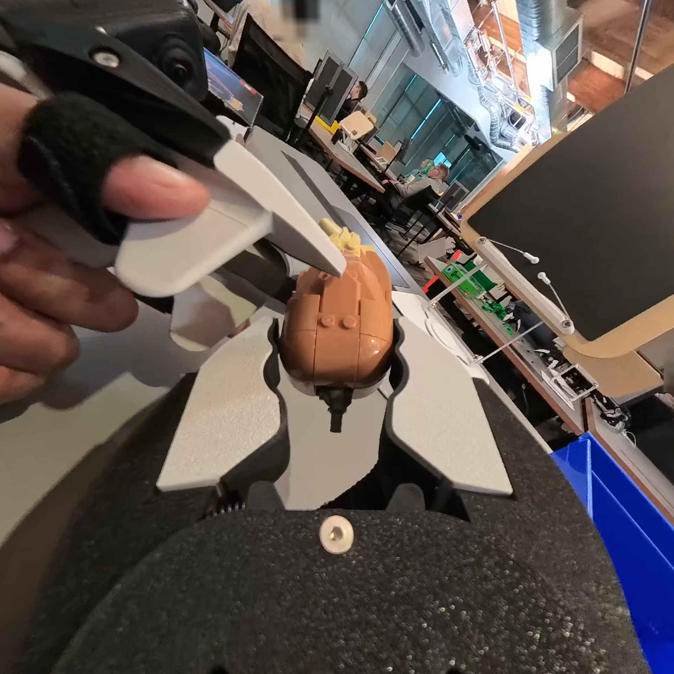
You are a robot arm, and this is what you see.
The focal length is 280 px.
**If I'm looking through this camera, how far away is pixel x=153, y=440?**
69 mm

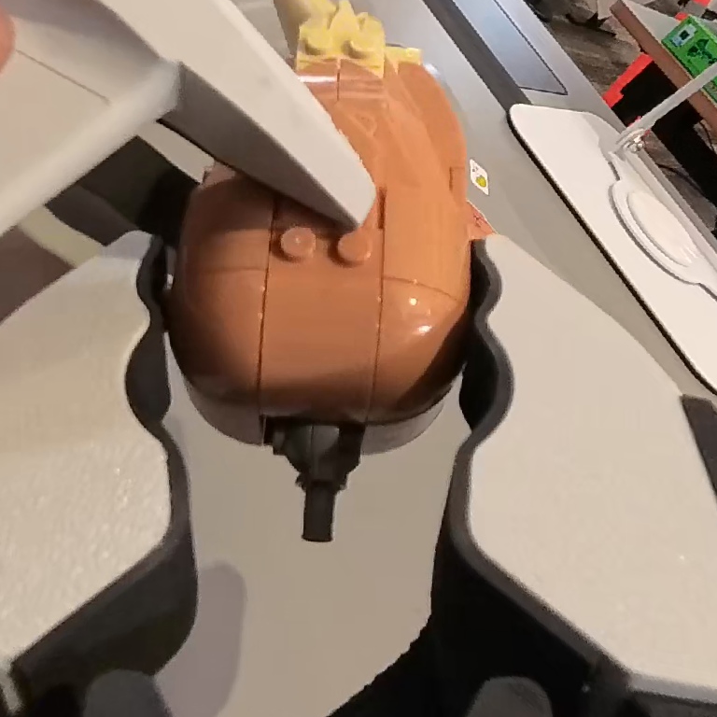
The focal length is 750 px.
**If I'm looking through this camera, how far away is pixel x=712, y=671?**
67 mm

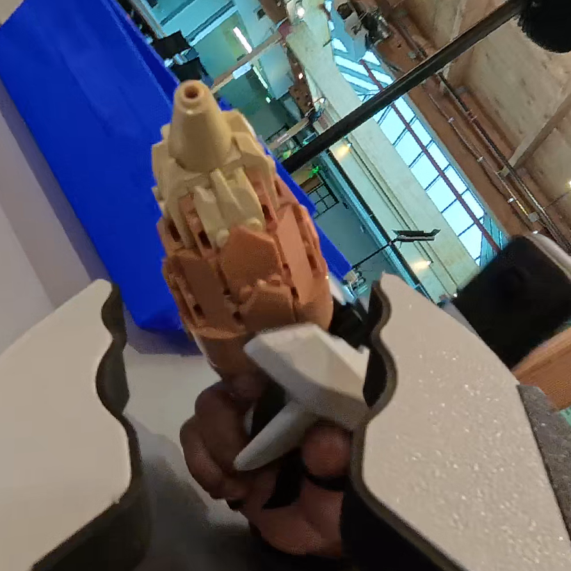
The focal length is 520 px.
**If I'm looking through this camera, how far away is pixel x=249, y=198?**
136 mm

